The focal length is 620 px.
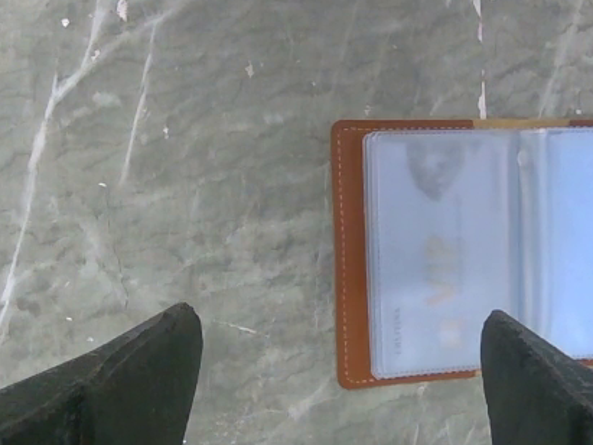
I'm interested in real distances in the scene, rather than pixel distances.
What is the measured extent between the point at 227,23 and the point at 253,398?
142 millimetres

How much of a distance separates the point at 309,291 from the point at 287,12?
10.6cm

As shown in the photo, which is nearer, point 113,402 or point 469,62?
point 113,402

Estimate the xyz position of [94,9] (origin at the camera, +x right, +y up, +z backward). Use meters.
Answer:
(-0.071, 0.075, -0.232)

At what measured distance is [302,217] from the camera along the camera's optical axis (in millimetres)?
243

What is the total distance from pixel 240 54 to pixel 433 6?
7.9 centimetres

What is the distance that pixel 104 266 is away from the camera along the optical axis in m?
0.236

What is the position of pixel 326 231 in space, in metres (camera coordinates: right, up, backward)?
(0.012, -0.004, -0.244)

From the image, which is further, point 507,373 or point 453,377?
point 453,377

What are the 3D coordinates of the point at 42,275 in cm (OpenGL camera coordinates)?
(-9.1, -1.9, -23.4)

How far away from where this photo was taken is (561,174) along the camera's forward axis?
0.241m

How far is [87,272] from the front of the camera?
23.6 centimetres

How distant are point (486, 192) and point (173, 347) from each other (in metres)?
0.154

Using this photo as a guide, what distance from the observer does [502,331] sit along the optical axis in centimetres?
12.4

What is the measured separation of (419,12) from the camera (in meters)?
0.245

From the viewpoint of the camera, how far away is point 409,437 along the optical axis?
0.252 metres

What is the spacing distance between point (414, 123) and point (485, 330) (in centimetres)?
12.3

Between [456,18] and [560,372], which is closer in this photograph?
[560,372]

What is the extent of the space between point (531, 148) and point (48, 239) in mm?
186

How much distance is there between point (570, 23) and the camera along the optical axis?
9.91 inches

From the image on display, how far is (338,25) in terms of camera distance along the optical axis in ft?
0.793
